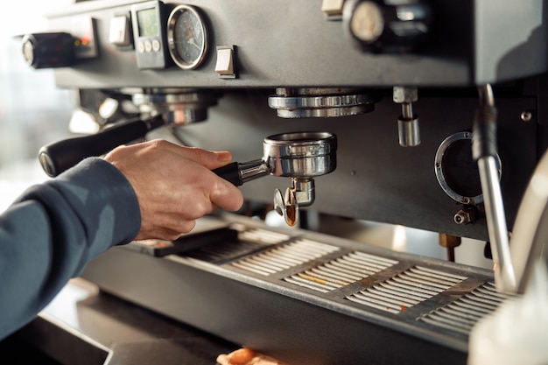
What's the steam wand's width (inches)?

0.6in

Find the true width of the circular metal plate.
A: 22.9in B: 5.7in C: 11.4in D: 2.9in

D

Roughly how long would you say the round dial at <186, 37> is?
A: 2.7in B: 4.9in C: 1.4in D: 0.8in

A

Next: the round dial at <186, 37> or the steam wand, which is closer to the camera?
A: the steam wand B: the round dial

A

